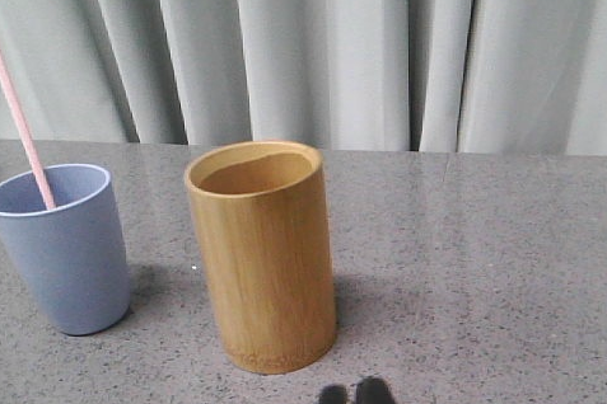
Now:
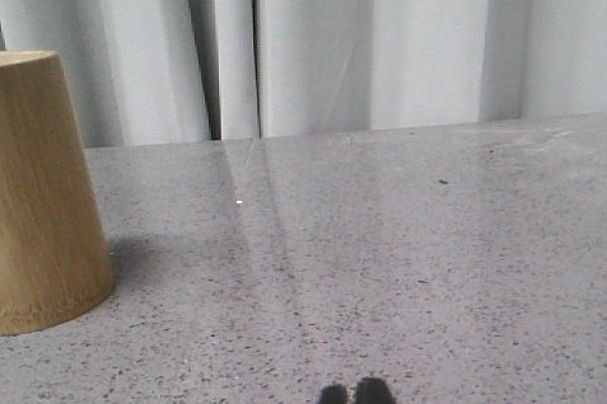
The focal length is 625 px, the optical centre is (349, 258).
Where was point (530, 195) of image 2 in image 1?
out of view
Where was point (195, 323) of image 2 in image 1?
[403, 392]
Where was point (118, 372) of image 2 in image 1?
out of view
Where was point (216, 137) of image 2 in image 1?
[415, 148]
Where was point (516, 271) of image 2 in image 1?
out of view
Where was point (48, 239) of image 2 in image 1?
[299, 311]
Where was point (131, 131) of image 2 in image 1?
[340, 135]
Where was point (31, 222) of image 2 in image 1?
[289, 300]
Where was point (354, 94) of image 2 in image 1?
[557, 114]
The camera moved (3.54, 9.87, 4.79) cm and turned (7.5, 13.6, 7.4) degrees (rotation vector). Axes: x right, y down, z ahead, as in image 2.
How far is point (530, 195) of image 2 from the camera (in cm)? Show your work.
In image 1: out of view, so can't triangulate
Depth by eye ≈ 46.0 cm
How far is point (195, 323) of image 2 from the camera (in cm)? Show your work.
In image 1: (403, 392)
Lens distortion: small
Without the rotation = (403, 392) rotated by (-7.5, -13.6, -7.4) degrees = (276, 483)
Disparity in y = 483 − 323 = 160 px
Pixels from centre = 483 − 258 = 225 px
Depth = (focal length × move down − pixels from centre × move ahead) / disparity = (625 × 9.87 − 225 × 4.79) / 160 = (6168.75 − 1077.75) / 160 = 5091 / 160 = 31.8 cm
